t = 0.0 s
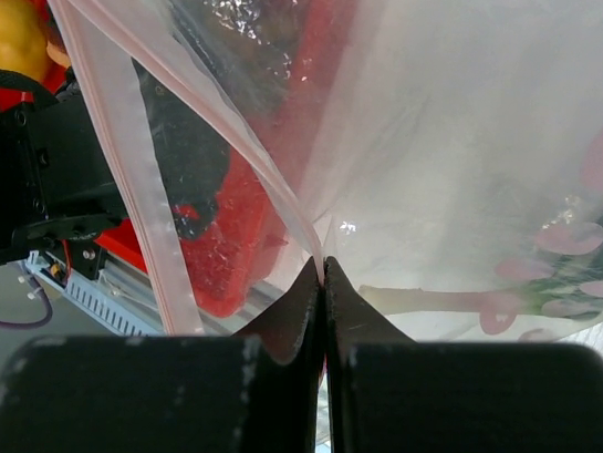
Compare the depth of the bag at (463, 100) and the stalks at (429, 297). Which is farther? the stalks
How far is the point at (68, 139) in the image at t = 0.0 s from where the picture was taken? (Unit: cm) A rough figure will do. 19 centimetres
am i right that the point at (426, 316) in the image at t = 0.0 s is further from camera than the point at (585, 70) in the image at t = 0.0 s yes
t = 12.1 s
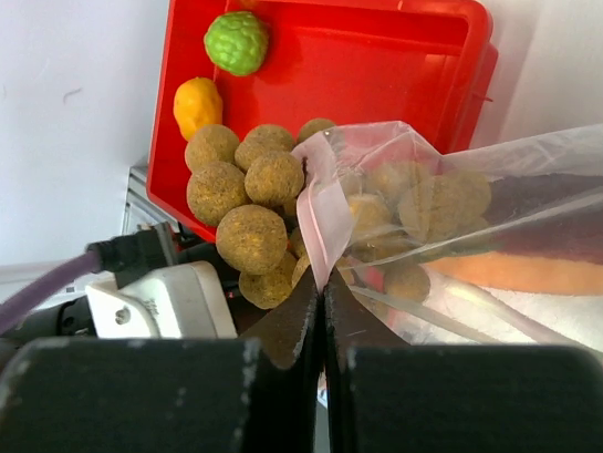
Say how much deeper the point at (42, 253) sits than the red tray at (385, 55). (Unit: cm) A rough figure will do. 34 centimetres
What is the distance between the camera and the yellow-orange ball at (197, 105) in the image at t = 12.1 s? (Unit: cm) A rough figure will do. 56 centimetres
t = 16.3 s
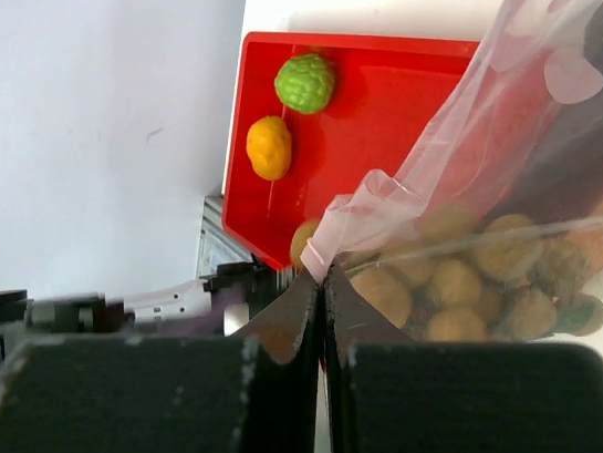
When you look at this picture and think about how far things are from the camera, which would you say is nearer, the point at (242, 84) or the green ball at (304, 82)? the green ball at (304, 82)
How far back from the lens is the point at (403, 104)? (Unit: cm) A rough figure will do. 48 centimetres
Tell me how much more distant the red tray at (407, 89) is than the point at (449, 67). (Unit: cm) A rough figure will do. 8 centimetres
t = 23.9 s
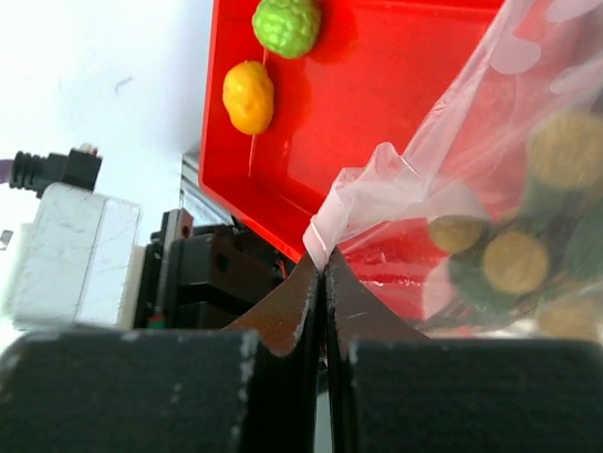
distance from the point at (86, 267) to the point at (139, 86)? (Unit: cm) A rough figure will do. 66 centimetres
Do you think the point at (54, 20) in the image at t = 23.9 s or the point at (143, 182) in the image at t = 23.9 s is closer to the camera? the point at (54, 20) in the image at t = 23.9 s
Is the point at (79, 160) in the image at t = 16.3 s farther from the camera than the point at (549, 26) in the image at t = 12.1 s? yes
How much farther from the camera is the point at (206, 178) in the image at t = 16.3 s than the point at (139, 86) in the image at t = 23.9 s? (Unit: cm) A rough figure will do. 15 centimetres
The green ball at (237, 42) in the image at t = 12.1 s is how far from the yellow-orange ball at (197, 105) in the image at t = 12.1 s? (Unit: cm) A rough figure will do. 11 centimetres
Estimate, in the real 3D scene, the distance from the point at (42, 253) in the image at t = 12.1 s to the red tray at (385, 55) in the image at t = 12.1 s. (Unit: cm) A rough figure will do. 68 centimetres
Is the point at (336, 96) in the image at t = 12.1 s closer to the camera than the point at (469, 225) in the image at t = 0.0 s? no
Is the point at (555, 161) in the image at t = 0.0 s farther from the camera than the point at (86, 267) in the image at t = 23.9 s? yes
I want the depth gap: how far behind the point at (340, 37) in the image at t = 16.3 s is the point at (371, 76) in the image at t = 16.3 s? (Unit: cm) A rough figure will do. 7 centimetres
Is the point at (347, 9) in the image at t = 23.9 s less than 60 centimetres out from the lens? yes
